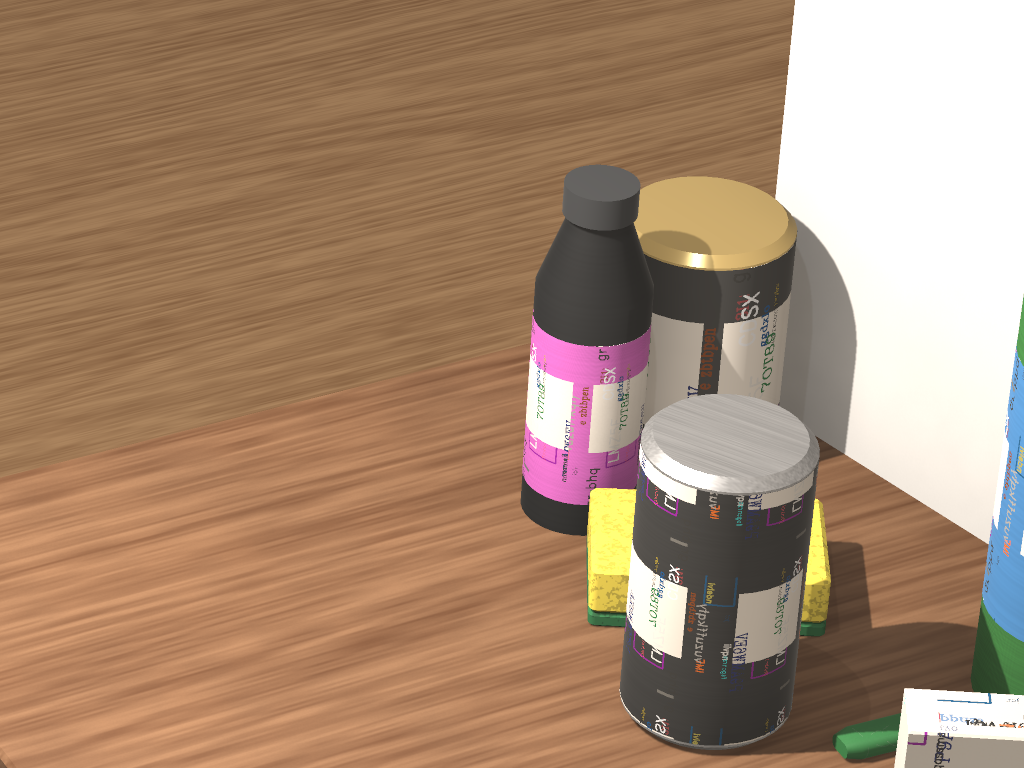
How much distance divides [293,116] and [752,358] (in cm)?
179.9

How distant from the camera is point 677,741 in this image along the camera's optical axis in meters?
1.545

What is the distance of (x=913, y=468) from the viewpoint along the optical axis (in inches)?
67.04

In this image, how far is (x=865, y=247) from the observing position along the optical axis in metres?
1.684

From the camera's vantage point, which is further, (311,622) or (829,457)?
(829,457)

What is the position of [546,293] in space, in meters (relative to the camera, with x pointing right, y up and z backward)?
(0.014, 0.036, -1.624)

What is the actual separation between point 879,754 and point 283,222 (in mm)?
1785

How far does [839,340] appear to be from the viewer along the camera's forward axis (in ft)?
5.625

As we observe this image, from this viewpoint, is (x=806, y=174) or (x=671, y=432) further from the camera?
(x=806, y=174)

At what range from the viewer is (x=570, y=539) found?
65.64 inches

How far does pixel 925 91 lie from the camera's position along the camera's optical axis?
1627 mm

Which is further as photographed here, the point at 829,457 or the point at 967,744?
the point at 829,457

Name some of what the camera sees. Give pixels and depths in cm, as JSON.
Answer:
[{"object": "bottle", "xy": [587, 352], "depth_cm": 162.5}]

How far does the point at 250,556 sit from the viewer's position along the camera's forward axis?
1644 mm

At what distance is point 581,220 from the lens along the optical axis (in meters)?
1.606

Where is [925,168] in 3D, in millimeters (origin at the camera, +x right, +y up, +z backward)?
(165, 86, -1641)

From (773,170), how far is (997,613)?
6.123 ft

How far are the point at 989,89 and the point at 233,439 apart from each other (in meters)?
0.353
